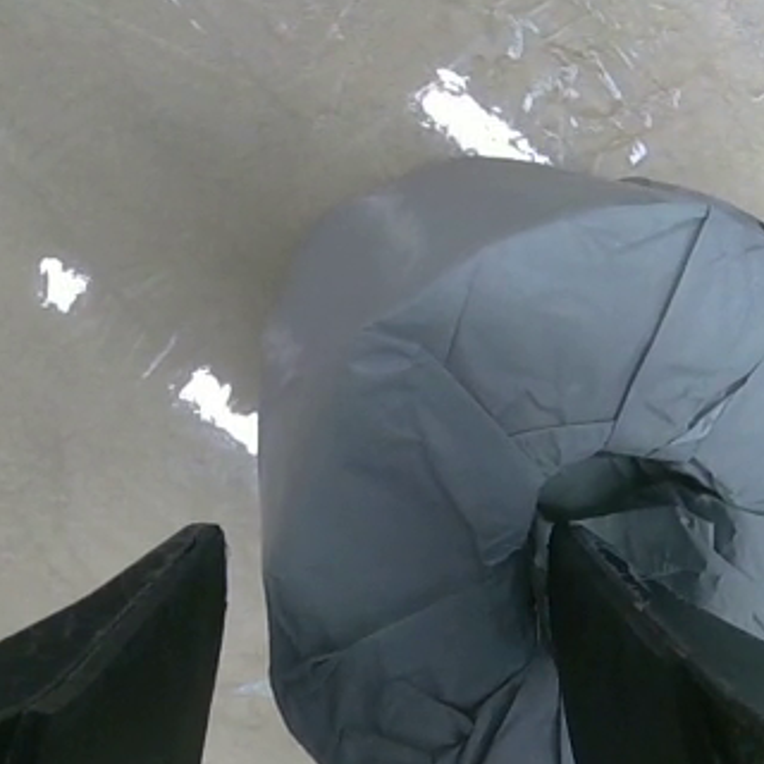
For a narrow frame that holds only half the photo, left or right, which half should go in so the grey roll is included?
right

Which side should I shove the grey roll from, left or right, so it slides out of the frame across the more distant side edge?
right

